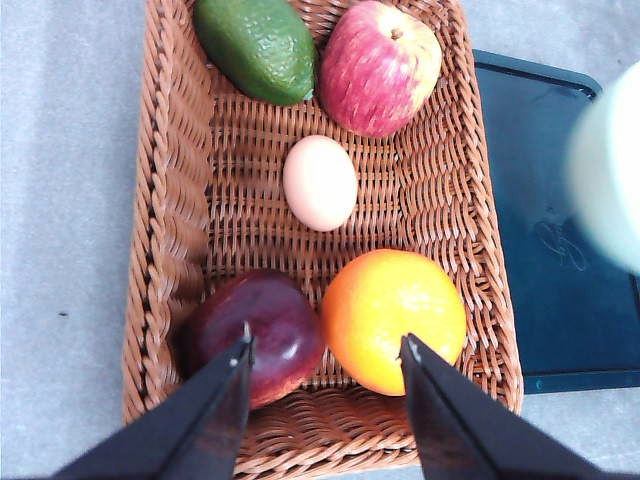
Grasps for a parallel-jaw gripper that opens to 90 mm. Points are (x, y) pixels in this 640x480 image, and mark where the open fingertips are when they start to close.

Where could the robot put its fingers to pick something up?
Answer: [[253, 195], [365, 188]]

